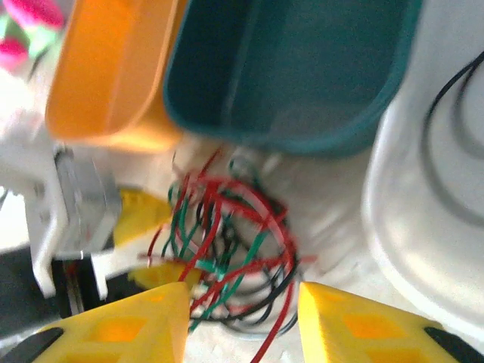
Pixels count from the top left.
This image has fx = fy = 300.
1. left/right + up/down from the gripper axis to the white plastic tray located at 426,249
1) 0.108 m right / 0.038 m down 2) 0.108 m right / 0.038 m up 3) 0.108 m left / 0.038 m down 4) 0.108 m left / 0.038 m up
1) 0.108 m right / 0.038 m down
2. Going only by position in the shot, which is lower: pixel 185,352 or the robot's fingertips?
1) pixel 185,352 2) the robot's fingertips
1) pixel 185,352
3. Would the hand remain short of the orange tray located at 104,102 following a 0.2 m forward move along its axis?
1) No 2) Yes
2) Yes
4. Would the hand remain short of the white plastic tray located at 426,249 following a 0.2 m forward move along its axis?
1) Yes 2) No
2) No
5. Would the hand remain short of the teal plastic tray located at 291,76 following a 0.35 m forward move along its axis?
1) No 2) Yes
1) No
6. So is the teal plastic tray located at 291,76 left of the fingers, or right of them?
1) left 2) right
2) right
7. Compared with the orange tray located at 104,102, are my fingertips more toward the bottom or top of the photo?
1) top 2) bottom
2) bottom
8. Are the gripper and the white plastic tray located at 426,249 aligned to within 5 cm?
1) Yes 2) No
2) No
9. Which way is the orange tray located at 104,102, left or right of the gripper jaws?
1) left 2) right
1) left
